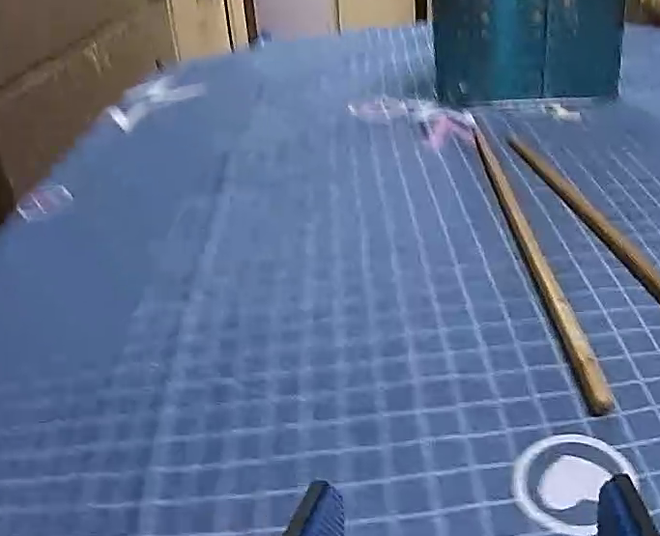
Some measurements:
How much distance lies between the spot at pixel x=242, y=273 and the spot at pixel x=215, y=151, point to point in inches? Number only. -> 6.6
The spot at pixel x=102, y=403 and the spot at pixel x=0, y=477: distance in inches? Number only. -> 2.0
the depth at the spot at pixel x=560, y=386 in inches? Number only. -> 7.2
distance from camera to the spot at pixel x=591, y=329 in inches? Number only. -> 8.0
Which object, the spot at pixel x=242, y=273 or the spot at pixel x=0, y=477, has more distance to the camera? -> spot at pixel x=242, y=273
